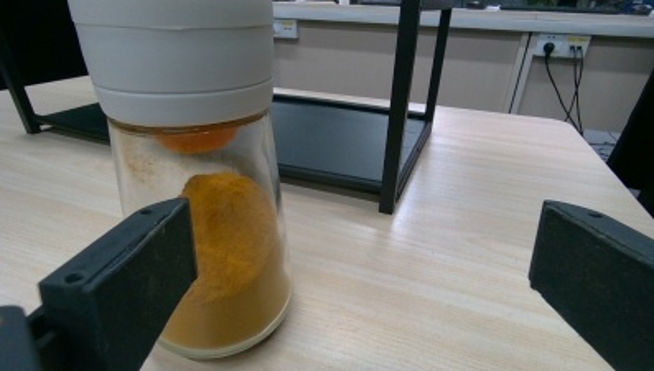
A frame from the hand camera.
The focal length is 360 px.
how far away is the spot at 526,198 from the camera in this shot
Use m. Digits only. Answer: 0.334
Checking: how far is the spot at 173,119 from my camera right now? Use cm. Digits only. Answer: 12.3
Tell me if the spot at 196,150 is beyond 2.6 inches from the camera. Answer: yes
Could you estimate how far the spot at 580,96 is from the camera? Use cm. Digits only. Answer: 145.0
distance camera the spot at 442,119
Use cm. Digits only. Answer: 55.3
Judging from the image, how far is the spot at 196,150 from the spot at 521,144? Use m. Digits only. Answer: 0.450
